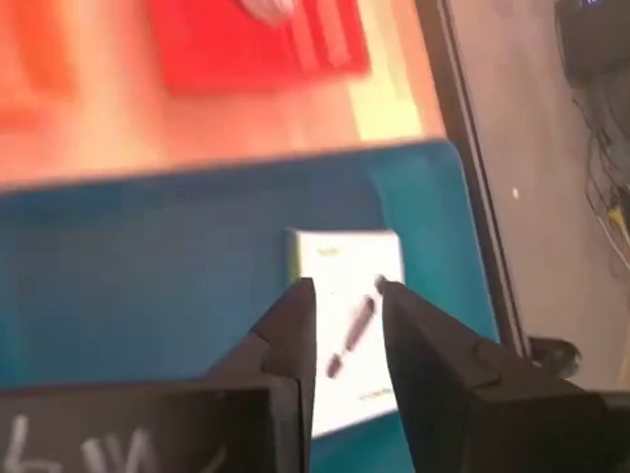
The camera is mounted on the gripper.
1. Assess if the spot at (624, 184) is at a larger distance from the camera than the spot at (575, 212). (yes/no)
Yes
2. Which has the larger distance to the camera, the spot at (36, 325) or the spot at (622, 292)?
The spot at (622, 292)
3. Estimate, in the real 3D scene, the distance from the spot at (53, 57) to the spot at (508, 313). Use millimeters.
Around 374 millimeters
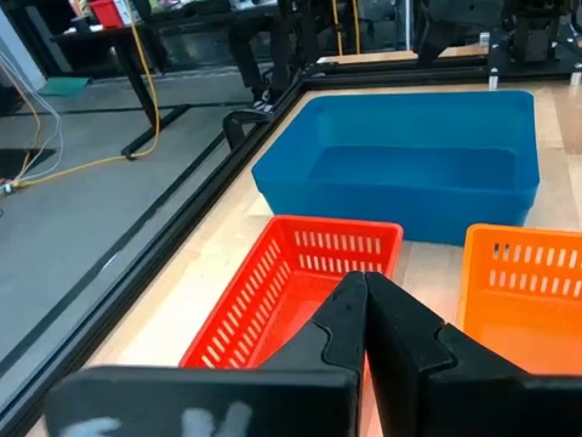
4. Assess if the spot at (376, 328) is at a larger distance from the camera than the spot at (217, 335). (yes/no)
No
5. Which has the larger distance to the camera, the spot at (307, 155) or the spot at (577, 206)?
The spot at (307, 155)
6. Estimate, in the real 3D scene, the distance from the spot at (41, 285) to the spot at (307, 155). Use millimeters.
Around 1851 millimeters
